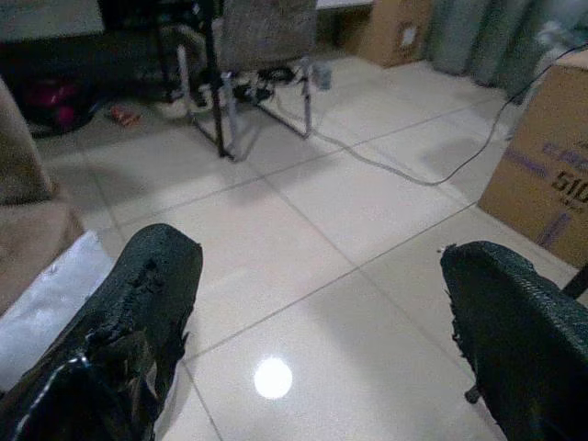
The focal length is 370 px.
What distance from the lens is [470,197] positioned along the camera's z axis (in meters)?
1.348

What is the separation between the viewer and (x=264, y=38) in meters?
1.219

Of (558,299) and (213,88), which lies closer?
(558,299)

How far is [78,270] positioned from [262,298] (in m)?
0.483

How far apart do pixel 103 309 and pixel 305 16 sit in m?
1.367

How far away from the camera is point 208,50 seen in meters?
1.222

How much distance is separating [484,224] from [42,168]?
1.236 meters

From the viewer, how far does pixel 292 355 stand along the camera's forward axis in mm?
871

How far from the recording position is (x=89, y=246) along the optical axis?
0.635 m

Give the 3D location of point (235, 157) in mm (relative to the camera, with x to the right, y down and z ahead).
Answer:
(-231, -234, 1467)

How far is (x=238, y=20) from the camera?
1.138 meters

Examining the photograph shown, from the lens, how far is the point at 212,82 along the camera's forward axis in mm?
1290

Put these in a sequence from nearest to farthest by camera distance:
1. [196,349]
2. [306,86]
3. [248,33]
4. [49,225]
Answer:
[49,225] < [196,349] < [248,33] < [306,86]

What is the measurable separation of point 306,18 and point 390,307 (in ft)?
3.186

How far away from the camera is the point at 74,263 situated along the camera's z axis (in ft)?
1.978

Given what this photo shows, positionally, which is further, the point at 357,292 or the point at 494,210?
the point at 494,210

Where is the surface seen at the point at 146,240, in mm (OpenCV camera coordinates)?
(-35, 5, 87)

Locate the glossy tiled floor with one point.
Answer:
(350, 239)
